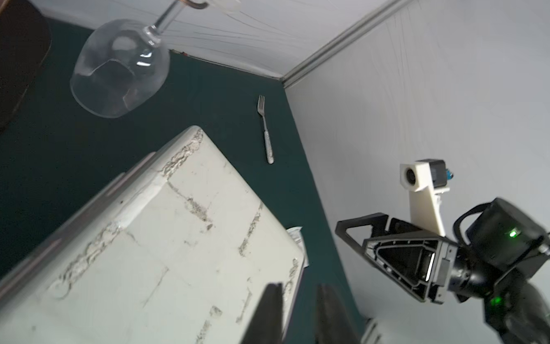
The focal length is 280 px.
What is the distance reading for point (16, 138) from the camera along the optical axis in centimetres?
36.3

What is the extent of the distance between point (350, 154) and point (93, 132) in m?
0.586

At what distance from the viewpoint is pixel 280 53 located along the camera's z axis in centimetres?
71.0

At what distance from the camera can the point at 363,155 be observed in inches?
29.28

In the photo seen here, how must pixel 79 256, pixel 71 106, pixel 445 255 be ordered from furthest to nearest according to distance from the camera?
1. pixel 71 106
2. pixel 445 255
3. pixel 79 256

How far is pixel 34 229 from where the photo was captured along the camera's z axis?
1.162ft

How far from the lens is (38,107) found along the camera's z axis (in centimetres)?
38.7

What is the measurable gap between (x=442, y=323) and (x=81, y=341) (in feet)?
2.504

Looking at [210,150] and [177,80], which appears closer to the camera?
[210,150]

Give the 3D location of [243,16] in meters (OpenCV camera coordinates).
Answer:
(-0.063, -0.298, 0.548)

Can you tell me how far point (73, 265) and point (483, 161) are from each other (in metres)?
0.734

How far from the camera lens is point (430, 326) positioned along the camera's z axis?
0.691 m

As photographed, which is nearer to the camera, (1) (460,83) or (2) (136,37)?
(2) (136,37)

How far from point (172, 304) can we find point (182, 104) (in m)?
0.408

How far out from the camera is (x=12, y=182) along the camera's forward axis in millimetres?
351

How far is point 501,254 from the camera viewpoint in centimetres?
29.7

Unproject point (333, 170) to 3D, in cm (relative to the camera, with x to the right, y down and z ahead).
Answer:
(17.4, -0.6, 80.2)

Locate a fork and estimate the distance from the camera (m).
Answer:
(266, 133), 0.699 m
